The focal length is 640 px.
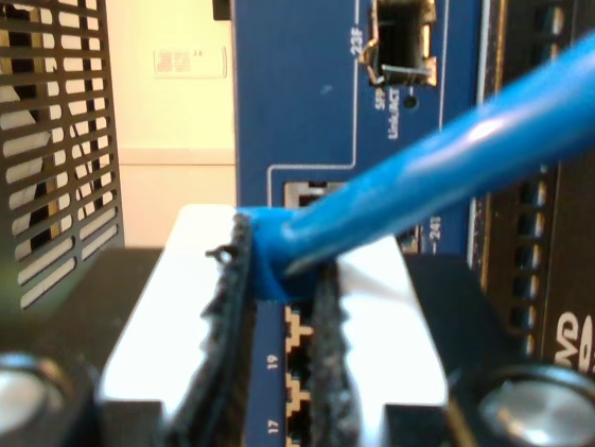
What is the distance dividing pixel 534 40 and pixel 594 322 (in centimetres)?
5.1

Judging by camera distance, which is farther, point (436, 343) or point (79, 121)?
point (79, 121)

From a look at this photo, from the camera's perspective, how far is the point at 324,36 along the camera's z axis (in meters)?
0.118

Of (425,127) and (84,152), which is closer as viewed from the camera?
(425,127)

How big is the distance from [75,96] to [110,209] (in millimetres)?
106

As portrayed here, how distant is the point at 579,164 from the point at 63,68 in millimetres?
390

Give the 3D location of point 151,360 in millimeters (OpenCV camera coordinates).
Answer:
(-16, 15, 70)

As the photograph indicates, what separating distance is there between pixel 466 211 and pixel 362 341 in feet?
0.199

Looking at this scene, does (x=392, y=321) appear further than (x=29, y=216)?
No

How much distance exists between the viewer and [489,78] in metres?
0.113

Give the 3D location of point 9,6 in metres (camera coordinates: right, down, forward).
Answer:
(-0.155, -0.117, 0.352)

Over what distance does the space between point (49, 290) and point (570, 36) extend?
368mm

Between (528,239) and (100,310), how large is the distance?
7.5 centimetres

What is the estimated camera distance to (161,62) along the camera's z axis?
2629mm

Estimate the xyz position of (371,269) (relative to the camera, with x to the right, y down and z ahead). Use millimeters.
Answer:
(10, 6, 90)

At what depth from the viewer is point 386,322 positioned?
0.078 meters

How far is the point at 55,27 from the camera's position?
41.9 centimetres

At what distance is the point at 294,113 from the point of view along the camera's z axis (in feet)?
0.400

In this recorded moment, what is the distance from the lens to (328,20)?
0.384 ft

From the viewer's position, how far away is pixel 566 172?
113 mm

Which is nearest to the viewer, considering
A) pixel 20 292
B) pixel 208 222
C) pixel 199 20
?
pixel 208 222

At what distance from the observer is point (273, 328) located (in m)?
0.133

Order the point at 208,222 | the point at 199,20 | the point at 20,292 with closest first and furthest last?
the point at 208,222, the point at 20,292, the point at 199,20
